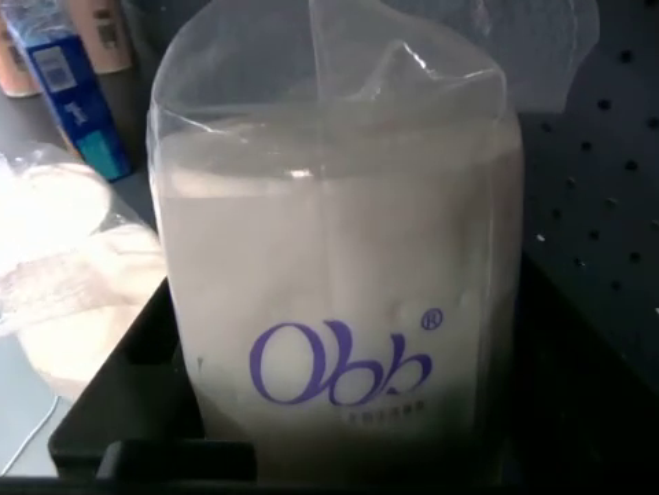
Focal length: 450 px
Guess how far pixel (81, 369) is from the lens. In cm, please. About 17.0 centimetres from the camera.
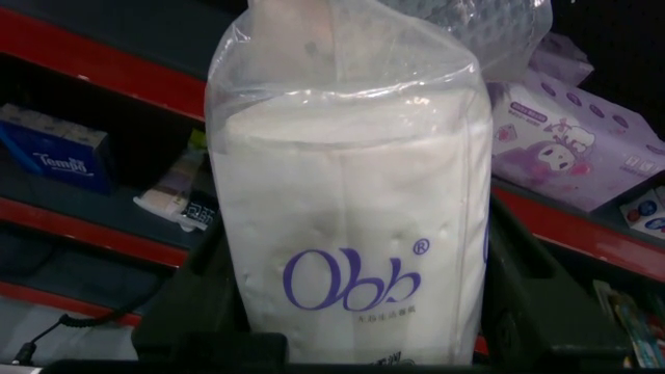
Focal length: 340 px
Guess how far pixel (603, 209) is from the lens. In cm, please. About 43.4 centimetres from the camera.
